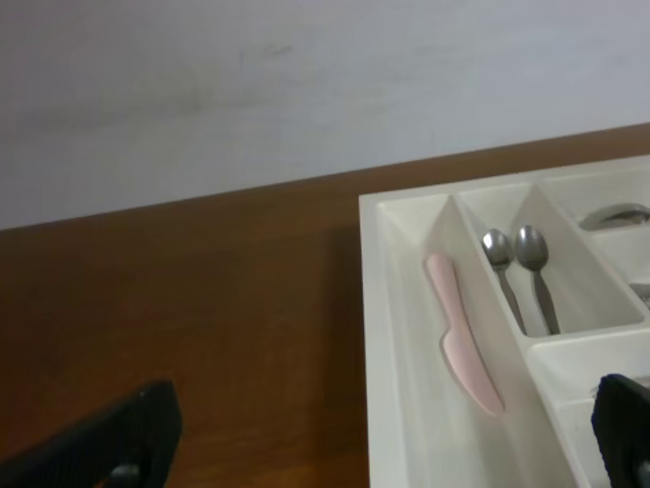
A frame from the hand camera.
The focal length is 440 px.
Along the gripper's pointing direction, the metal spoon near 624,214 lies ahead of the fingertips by 0.33 m.
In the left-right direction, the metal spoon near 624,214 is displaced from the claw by 0.23 m right.
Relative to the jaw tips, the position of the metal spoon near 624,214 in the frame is higher.
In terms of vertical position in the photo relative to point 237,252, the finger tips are further down.
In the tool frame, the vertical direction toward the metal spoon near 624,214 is down.
